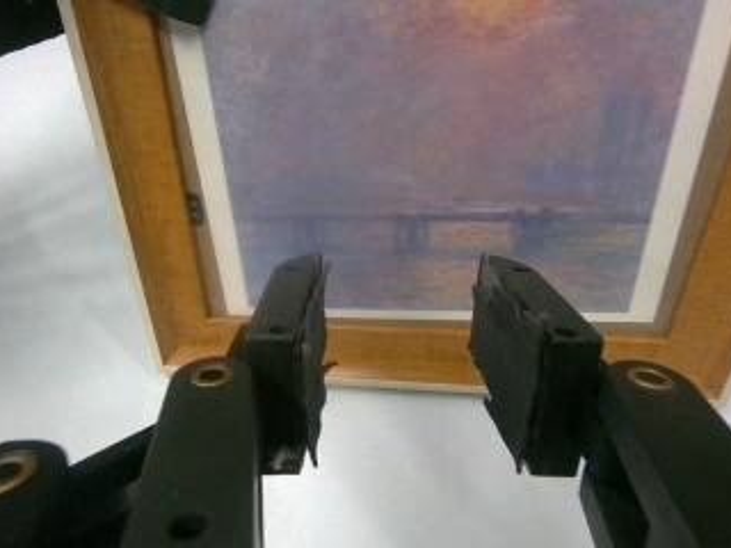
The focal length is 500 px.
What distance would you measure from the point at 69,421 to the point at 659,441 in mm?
250

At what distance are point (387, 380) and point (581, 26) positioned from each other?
6.05 inches

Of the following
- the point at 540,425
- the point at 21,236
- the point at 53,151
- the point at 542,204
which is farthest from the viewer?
the point at 53,151

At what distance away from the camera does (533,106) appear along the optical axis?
174 mm

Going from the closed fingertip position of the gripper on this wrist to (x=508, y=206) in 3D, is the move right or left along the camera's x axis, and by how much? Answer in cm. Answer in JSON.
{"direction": "right", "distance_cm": 5.0}

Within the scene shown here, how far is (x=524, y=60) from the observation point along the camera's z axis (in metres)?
0.167

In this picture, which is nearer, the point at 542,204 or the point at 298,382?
the point at 298,382

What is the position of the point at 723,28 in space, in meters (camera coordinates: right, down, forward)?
(0.112, -0.077, 0.158)

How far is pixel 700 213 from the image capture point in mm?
190

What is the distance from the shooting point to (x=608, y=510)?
6.2 cm

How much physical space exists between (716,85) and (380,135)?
0.369 ft

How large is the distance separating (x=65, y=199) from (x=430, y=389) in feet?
0.883

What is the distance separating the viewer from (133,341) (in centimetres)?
25.4

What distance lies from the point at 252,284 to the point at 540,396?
0.560ft

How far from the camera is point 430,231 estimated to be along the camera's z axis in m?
0.203

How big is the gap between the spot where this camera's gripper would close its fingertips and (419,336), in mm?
117

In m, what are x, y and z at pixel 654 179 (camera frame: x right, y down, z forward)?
(0.106, -0.035, 0.185)

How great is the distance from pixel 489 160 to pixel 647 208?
2.49 inches

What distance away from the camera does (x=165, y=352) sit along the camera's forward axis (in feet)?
0.763

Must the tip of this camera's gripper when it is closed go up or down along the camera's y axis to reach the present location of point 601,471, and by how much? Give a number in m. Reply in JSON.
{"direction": "down", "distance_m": 0.019}

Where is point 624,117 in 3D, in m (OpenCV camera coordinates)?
(0.090, -0.054, 0.174)

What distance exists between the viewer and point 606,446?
64 millimetres

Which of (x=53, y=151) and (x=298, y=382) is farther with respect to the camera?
(x=53, y=151)

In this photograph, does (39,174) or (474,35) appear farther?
(39,174)

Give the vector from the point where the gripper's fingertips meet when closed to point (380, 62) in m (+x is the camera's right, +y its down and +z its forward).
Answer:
(0.000, -0.079, 0.058)

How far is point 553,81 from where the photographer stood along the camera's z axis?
0.169m

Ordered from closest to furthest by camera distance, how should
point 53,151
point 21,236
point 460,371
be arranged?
1. point 460,371
2. point 21,236
3. point 53,151
